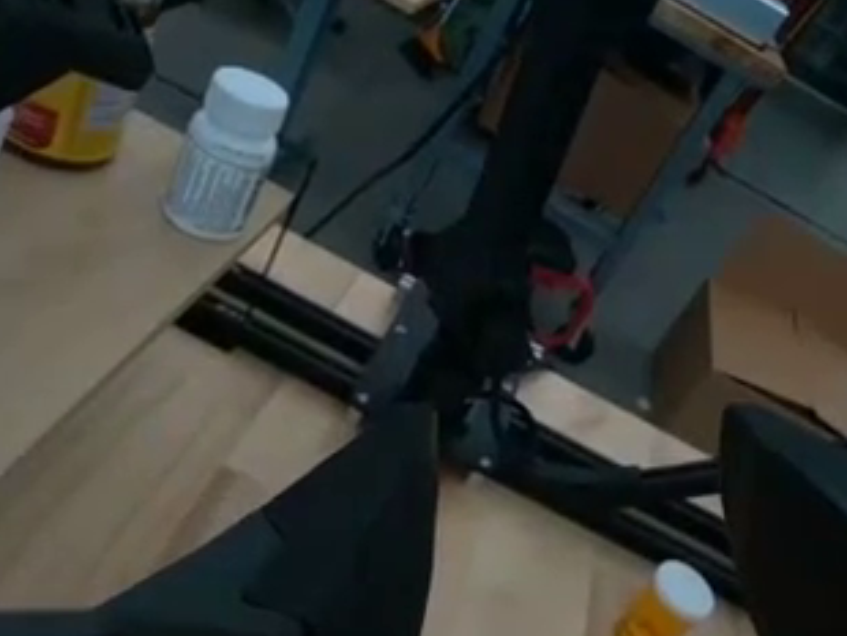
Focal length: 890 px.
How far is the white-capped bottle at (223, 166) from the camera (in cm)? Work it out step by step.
Real size ≈ 10.0 cm
Endpoints: (200, 234), (255, 75)
Size in pixels = sqrt((255 - 200)^2 + (234 - 75)^2) = 168 px
Depth = focal length * real size / size in pixels = 890 * 10.0 / 168 = 53.0 cm
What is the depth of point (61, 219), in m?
0.477
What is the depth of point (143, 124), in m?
0.592
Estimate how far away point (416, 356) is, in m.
0.725
